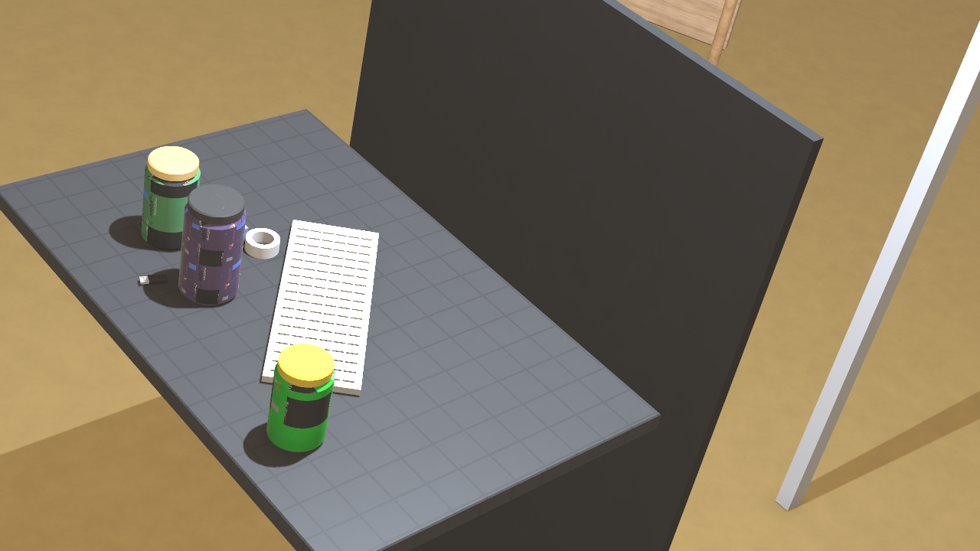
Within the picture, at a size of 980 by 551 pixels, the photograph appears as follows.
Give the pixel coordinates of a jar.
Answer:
[301,398]

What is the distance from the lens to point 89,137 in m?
3.865

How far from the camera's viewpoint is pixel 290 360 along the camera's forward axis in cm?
180.5

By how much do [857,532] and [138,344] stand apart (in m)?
1.836

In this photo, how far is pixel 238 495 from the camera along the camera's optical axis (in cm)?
296.7

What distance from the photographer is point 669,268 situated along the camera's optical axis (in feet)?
6.968

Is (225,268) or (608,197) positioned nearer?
(225,268)

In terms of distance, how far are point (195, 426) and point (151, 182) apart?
0.382 m

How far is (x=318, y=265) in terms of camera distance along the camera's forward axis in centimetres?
214.4

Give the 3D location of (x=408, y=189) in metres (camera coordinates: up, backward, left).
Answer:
(0.148, -2.553, 0.140)

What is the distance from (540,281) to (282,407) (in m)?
0.650

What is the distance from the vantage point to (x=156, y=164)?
2063 millimetres

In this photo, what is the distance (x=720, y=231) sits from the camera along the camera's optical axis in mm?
2029

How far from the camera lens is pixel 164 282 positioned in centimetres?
206.9

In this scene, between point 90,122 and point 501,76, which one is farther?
point 90,122

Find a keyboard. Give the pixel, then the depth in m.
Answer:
(325,298), 2.091 m

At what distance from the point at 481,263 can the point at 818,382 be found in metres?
1.611

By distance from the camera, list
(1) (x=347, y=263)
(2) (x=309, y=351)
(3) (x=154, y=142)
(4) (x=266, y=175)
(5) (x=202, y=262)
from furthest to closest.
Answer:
(3) (x=154, y=142) > (4) (x=266, y=175) > (1) (x=347, y=263) > (5) (x=202, y=262) > (2) (x=309, y=351)

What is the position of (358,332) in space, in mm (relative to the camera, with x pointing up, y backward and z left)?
(-78, -2041, 180)
